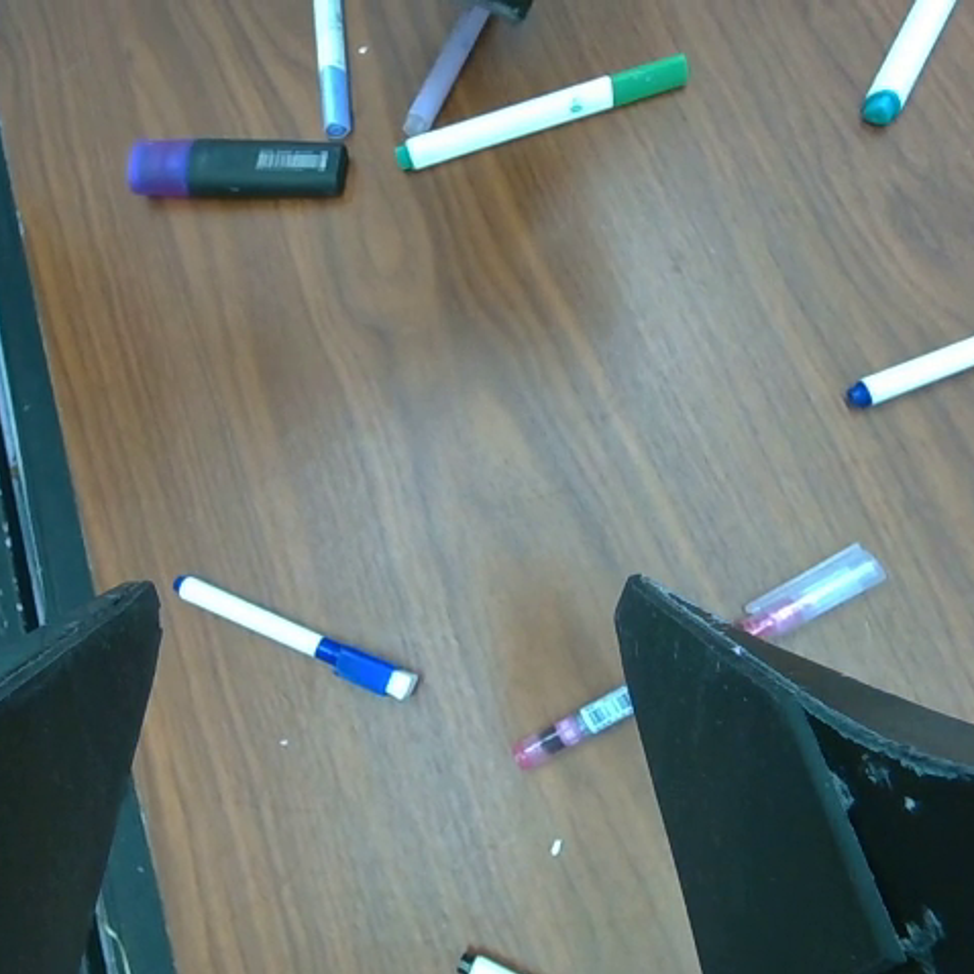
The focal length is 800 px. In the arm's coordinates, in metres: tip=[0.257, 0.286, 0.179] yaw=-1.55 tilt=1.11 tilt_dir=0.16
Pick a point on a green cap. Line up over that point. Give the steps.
Green cap: pixel (651, 80)
Going straight down, the gripper lands at: (502, 640)
Offset right in the image ~ 0.068 m
Offset up in the image ~ 0.222 m
Image right, in the arm's axes = (cos(yaw), sin(yaw)) = (cos(-1.55), sin(-1.55)) = (0.021, -1.000)
Image up, in the arm's axes = (-sin(yaw), cos(yaw)) = (1.000, 0.021)
Move = offset right * image right + offset up * image up = 0.068 * (0.021, -1.000) + 0.222 * (1.000, 0.021) = (0.223, -0.063) m
Target = tip + move = (0.257, 0.286) + (0.223, -0.063) = (0.480, 0.223) m
Distance to move = sqrt(0.223**2 + (-0.063)**2) = 0.232 m
Lined up to begin with (within 0.02 m)? 0.232 >= 0.02, so no
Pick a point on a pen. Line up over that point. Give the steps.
Pen: pixel (351, 663)
Going straight down, the gripper lands at: (502, 640)
Offset right in the image ~ -0.057 m
Offset up in the image ~ -0.009 m
Image right, in the arm's axes = (cos(yaw), sin(yaw)) = (cos(-1.55), sin(-1.55)) = (0.021, -1.000)
Image up, in the arm's axes = (-sin(yaw), cos(yaw)) = (1.000, 0.021)
Move = offset right * image right + offset up * image up = -0.057 * (0.021, -1.000) + (-0.009) * (1.000, 0.021) = (-0.010, 0.057) m
Target = tip + move = (0.257, 0.286) + (-0.010, 0.057) = (0.247, 0.343) m
Distance to move = sqrt((-0.010)**2 + 0.057**2) = 0.058 m
Lined up to begin with (within 0.02 m)? 0.058 >= 0.02, so no
